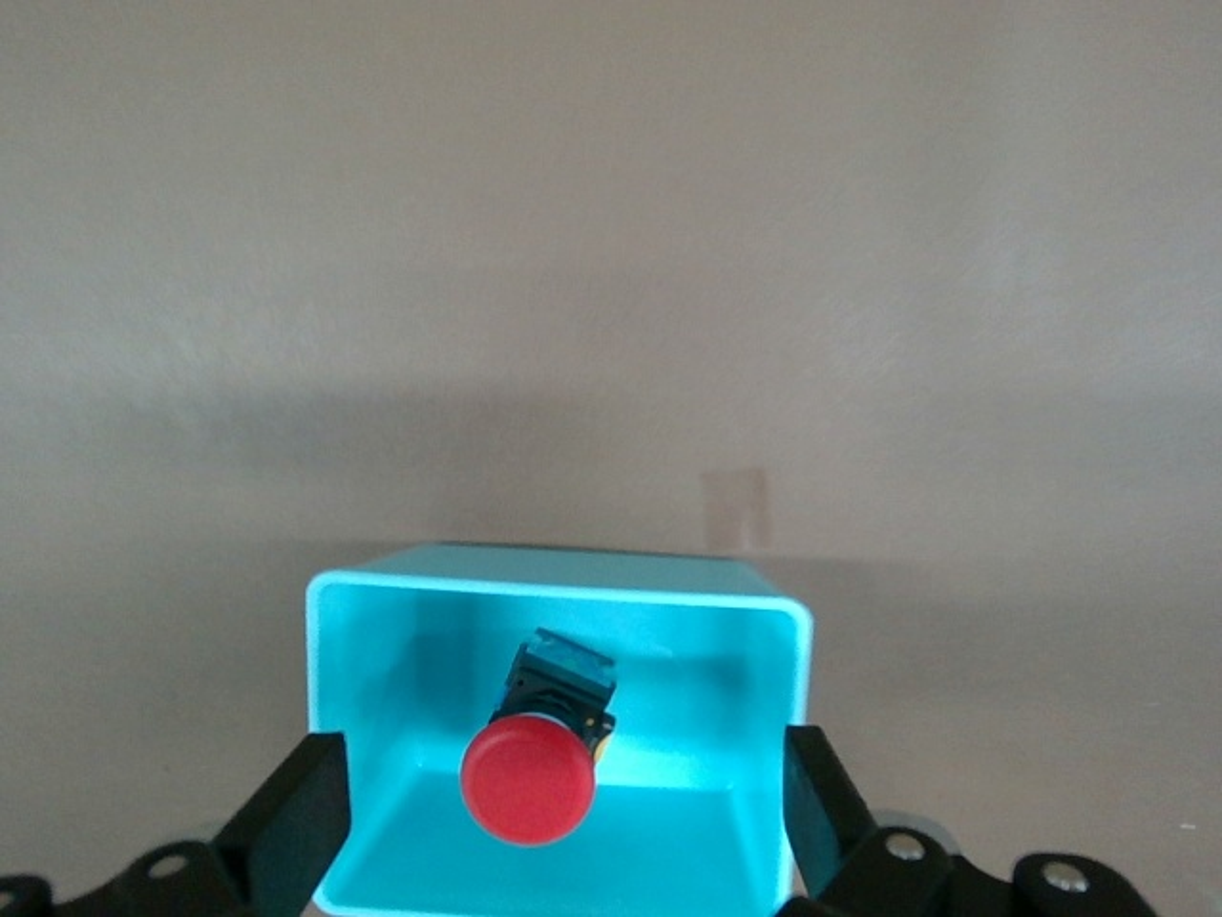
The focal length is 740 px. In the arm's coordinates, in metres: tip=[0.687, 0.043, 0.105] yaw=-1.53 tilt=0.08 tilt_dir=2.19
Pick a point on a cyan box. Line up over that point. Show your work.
Cyan box: pixel (554, 572)
Spot straight below the gripper: (611, 588)
Gap right in the picture ≈ -0.014 m
Gap up in the picture ≈ 0.018 m
Picture right, in the arm's axes = (cos(yaw), sin(yaw)) = (cos(-1.53), sin(-1.53)) = (0.041, -0.999)
Picture up, in the arm's axes = (-sin(yaw), cos(yaw)) = (0.999, 0.041)
Move = gap right * picture right + gap up * picture up = -0.014 * (0.041, -0.999) + 0.018 * (0.999, 0.041) = (0.017, 0.015) m
Target = tip + move = (0.687, 0.043) + (0.017, 0.015) = (0.704, 0.058) m
Length of the move = sqrt(0.017^2 + 0.015^2) = 0.023 m
Lined up before moving (within 0.02 m)? 0.023 >= 0.02, so no
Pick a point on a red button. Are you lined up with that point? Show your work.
Red button: pixel (526, 780)
Spot straight below the gripper: (611, 588)
Gap right in the picture ≈ -0.019 m
Gap up in the picture ≈ -0.034 m
Picture right, in the arm's axes = (cos(yaw), sin(yaw)) = (cos(-1.53), sin(-1.53)) = (0.041, -0.999)
Picture up, in the arm's axes = (-sin(yaw), cos(yaw)) = (0.999, 0.041)
Move = gap right * picture right + gap up * picture up = -0.019 * (0.041, -0.999) + (-0.034) * (0.999, 0.041) = (-0.035, 0.018) m
Target = tip + move = (0.687, 0.043) + (-0.035, 0.018) = (0.652, 0.061) m
Length of the move = sqrt((-0.035)^2 + 0.018^2) = 0.039 m
Lined up (within 0.02 m)? 0.039 >= 0.02, so no
